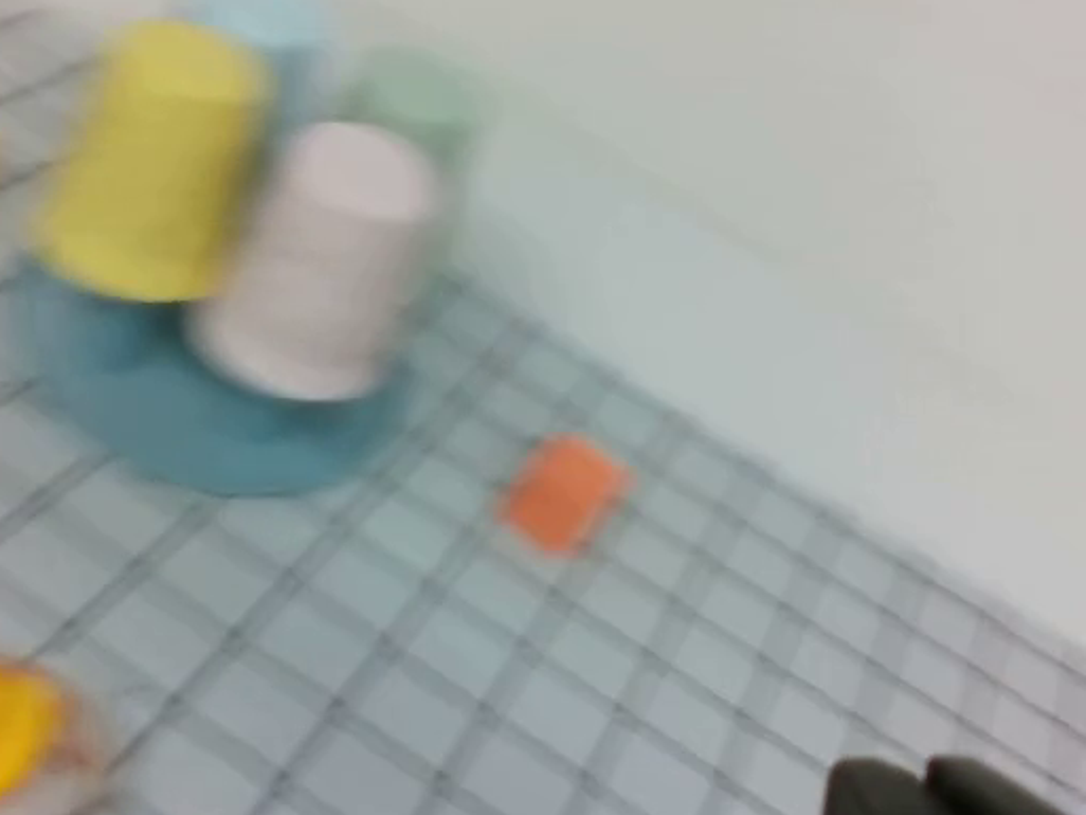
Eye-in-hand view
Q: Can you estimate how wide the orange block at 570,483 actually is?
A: 3.9 cm, roughly.
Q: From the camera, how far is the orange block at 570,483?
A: The depth is 53.6 cm.
